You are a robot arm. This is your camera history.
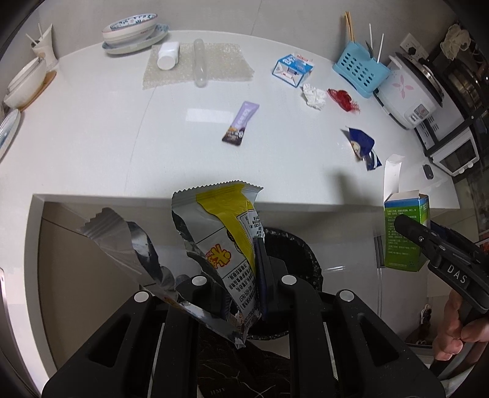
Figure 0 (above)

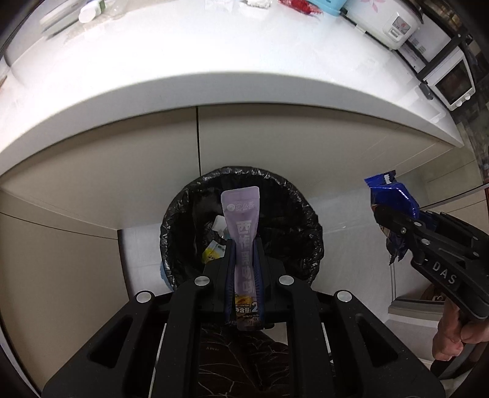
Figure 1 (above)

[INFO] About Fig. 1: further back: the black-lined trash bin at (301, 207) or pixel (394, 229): the black-lined trash bin at (301, 207)
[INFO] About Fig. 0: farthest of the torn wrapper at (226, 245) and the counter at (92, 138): the counter
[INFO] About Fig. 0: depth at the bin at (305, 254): 452 millimeters
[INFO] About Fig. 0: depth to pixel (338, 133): 319 millimeters
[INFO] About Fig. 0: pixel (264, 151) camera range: 262 millimeters
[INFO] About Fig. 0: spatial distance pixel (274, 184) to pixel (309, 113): 185 millimeters
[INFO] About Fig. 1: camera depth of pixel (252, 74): 124 millimeters
